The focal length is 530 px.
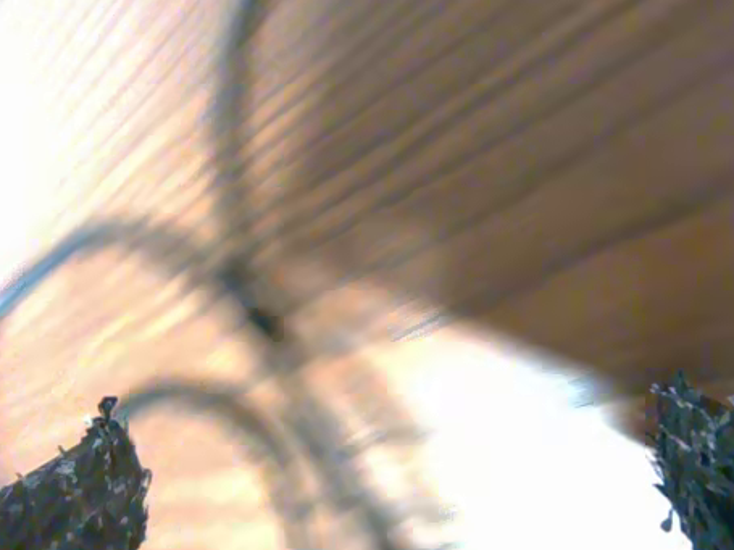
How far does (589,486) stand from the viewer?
0.10 metres

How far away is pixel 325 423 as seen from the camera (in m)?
0.14

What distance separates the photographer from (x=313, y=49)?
0.12 metres

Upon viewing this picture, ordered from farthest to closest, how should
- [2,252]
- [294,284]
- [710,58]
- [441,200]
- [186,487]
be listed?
[2,252] > [186,487] > [294,284] > [441,200] > [710,58]

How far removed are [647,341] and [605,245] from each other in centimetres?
1.9

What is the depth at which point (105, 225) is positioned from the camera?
0.557 ft

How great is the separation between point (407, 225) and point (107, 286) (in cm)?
11.1

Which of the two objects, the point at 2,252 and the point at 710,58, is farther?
the point at 2,252

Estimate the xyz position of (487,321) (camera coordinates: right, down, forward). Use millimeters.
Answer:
(26, 10, 111)

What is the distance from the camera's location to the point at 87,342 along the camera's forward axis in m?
0.18

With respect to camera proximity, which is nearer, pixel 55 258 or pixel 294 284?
pixel 294 284

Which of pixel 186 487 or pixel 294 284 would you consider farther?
pixel 186 487

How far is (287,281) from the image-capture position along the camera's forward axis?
13.6cm

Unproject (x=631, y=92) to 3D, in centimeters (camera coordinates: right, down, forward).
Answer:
(4.8, -3.3, 9.2)

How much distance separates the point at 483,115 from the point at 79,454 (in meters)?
0.10

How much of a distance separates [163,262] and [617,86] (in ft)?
0.42

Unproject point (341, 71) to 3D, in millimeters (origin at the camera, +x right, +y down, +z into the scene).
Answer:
(-6, -47, 120)

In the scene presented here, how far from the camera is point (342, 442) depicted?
0.442 feet

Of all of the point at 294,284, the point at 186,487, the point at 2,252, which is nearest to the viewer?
the point at 294,284

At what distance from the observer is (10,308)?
0.21m

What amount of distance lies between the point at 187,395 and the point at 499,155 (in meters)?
0.12

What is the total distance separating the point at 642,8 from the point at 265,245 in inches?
3.85

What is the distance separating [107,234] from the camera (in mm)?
170
